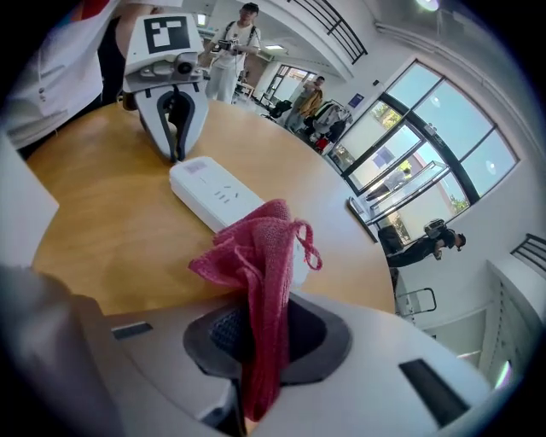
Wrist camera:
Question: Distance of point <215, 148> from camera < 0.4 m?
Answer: Yes.

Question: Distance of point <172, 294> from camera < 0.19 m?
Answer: Yes.

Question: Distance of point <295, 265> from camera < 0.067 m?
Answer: No.

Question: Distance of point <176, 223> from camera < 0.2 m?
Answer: Yes.

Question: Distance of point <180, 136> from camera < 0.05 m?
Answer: No.

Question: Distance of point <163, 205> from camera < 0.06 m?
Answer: No.

